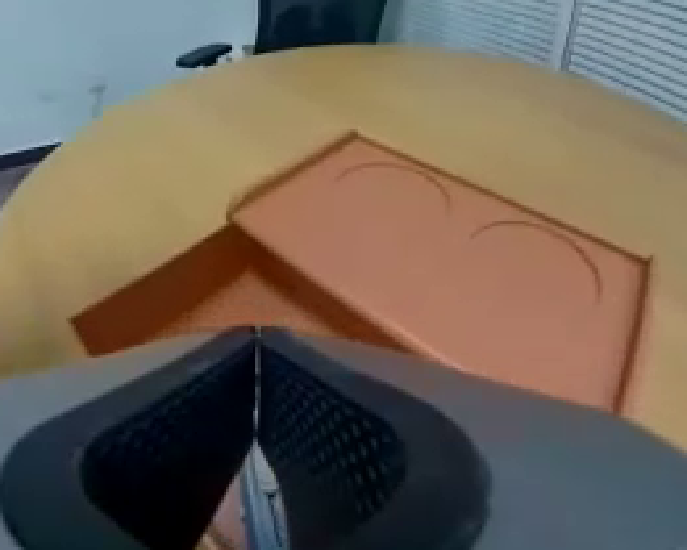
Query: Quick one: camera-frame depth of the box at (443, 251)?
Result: approx. 24.2 centimeters
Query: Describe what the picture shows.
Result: A dark gripper is in the foreground, with an open orange box lying on a rounded wooden table behind it and part of an office chair in the background.
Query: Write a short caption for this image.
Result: Gripper over an open box on a table
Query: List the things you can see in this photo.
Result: An open orange box, a round wooden table, an office chair, slatted blinds or shutters, and dark gripper fingers are in view.
